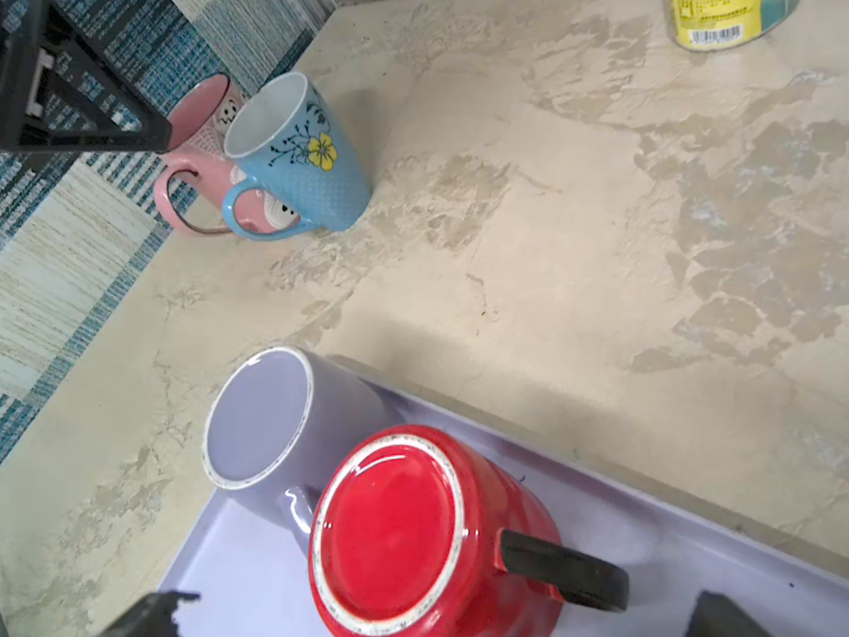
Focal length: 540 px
- If a background remover erased everything farther away than the nearer of the red mug located at (445, 575) and the blue flowered mug located at (286, 143), would the red mug located at (445, 575) be erased?
- no
- Which of the blue flowered mug located at (286, 143) or the red mug located at (445, 575) could be slid left, as the camera sees it, without getting any closer to the other?
- the blue flowered mug
- With x increasing rightward in the image, would sorting the list [the purple mug located at (291, 412), the stubby handle located at (588, 581)] by descending x leave it unchanged?
- no
- In the camera image, which way does the gripper travel when it goes straight from the stubby handle located at (588, 581) over to the blue flowered mug located at (286, 143): right or left?
- left
- Suppose an object were set at the exact midpoint of the red mug located at (445, 575) and the purple mug located at (291, 412). Would it show up right of the red mug located at (445, 575) in the image?
- no
- If this photo were rotated 180 degrees, which would then sit nearer the top edge, the stubby handle located at (588, 581) or the blue flowered mug located at (286, 143)?
- the stubby handle
